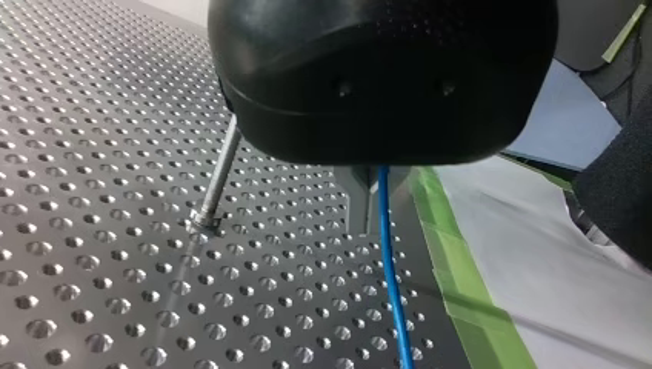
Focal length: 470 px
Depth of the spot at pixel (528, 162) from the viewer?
773 mm.

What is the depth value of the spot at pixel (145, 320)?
189 mm.

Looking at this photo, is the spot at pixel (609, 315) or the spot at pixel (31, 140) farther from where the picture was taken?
The spot at pixel (609, 315).

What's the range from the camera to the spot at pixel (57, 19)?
444 mm.

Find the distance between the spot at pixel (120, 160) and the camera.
281 mm.

